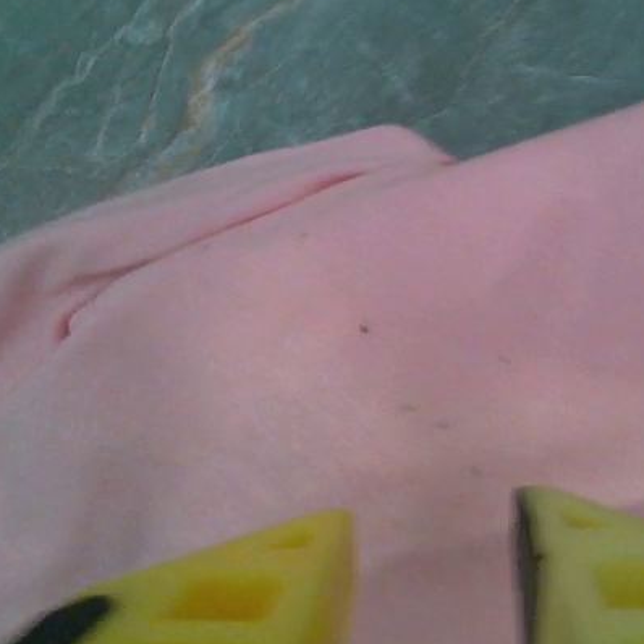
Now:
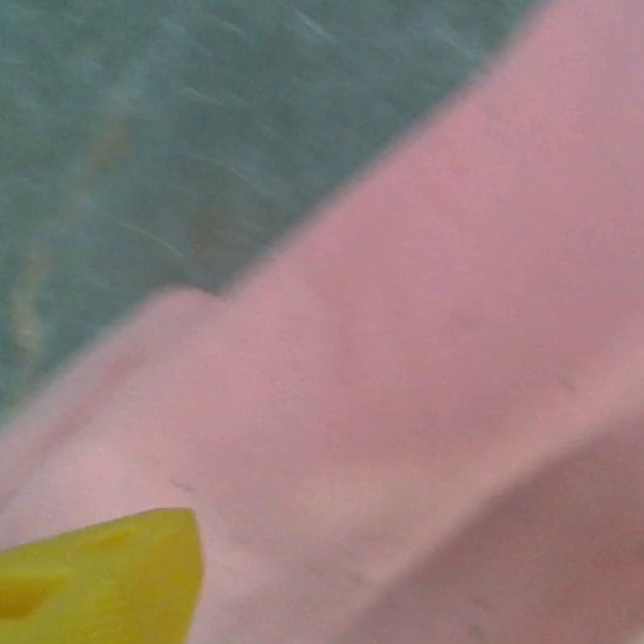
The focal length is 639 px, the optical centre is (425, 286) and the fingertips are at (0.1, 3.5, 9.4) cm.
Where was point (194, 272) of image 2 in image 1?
[417, 119]
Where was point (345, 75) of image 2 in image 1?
out of view
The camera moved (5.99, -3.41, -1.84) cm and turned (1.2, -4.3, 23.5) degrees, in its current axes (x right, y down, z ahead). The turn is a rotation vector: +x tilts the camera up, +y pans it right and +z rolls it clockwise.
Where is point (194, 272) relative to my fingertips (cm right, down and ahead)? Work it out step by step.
In image 1: (417, 119)
Lens distortion: small
Corrected for the turn = (417, 119) rotated by (-1.2, 4.3, -23.5) degrees = (401, 140)
Shift in x = 401 - 194 = 207 px
Pixels from centre = 401 - 425 = -24 px
Depth = (focal length × move right - pixels from centre × move ahead) / shift = (639 × 5.99 - (-24) × (-1.84)) / 207 = (3827.61 - 44.16) / 207 = 3783.45 / 207 = 18.3 cm
Right of the camera = (x - centre x) × depth / focal length = (194 - 425) × 18.3 / 639 = -6.6 cm
Down from the camera = (y - centre y) × depth / focal length = (272 - 286) × 18.3 / 639 = -0.4 cm
Offset = (right, down, depth) - fingertips = (-6.6, -0.4, 18.3) - (0.1, 3.5, 9.4) = (-6.7, -3.9, 8.9) cm
Is that point where the fingertips would close? no
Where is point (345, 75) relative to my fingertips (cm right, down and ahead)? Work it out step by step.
In image 1: out of view, so can't triangulate
Depth by eye ≈ 18.5 cm
Right of the camera = (x - centre x) × depth / focal length = (345 - 425) × 18.5 / 639 = -2.3 cm
Down from the camera = (y - centre y) × depth / focal length = (75 - 286) × 18.5 / 639 = -6.1 cm
Offset = (right, down, depth) - fingertips = (-2.3, -6.1, 18.5) - (0.1, 3.5, 9.4) = (-2.4, -9.6, 9.1) cm
Is that point where the fingertips would close? no
